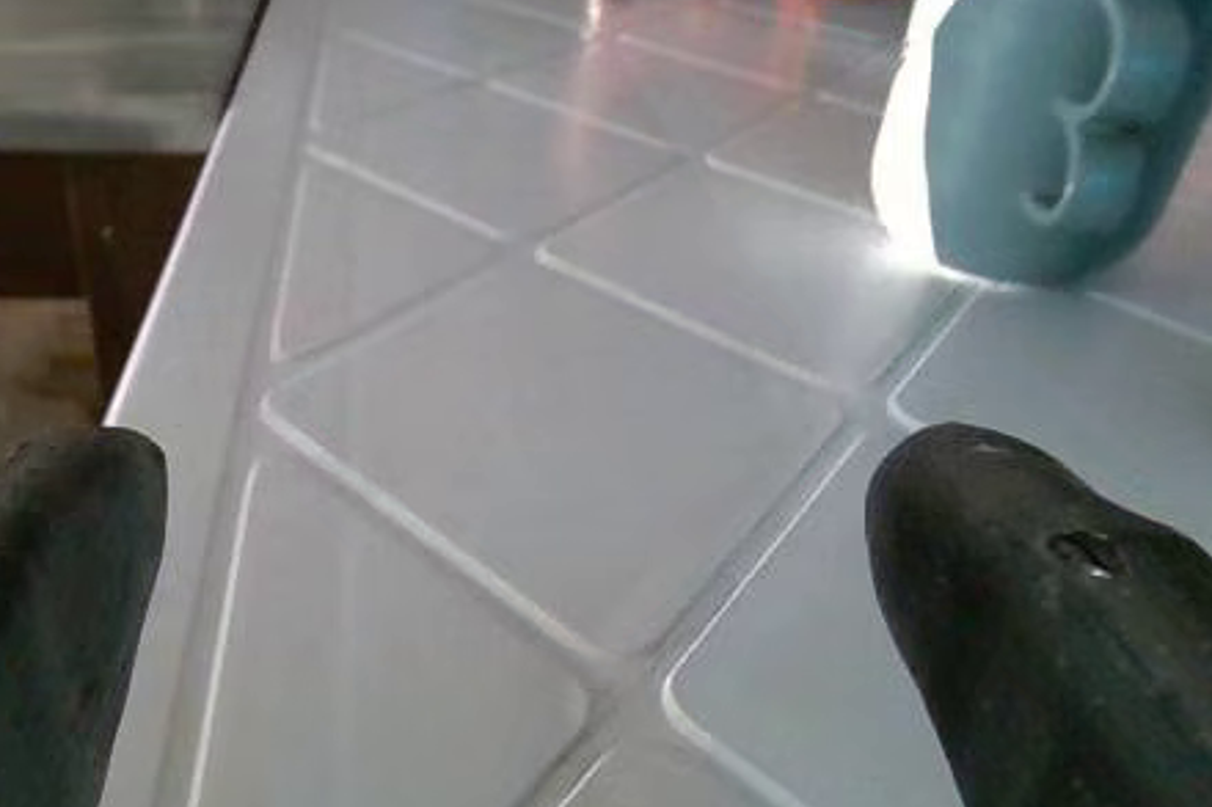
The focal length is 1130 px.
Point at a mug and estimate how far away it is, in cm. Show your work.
Location: (1081, 23)
Edges: (906, 39), (1198, 120)
Apparent size = √((1198 − 906)² + (120 − 39)²) = 303 px
True size ≈ 7.2 cm
Depth = focal length × true size / apparent size = 1130 × 7.2 / 303 = 26.9 cm
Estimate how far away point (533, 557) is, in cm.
20.2
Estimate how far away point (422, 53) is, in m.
0.480
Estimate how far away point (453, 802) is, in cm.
15.6
